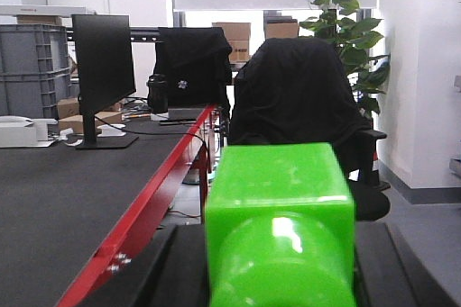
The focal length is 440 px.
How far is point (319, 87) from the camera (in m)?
2.21
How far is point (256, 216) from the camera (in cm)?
9.0
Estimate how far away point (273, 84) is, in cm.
214.4
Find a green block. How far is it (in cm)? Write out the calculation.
Position in the image: (280, 206)
Edges: (208, 255), (352, 251)
Size in the image = √((352 - 208)² + (255 - 251)²) = 144 px
Real size ≈ 2.9 cm
Distance from the camera = focal length × real size / size in the image = 440 × 2.9 / 144 = 8.9 cm
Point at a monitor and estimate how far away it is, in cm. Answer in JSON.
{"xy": [101, 37], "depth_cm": 148.1}
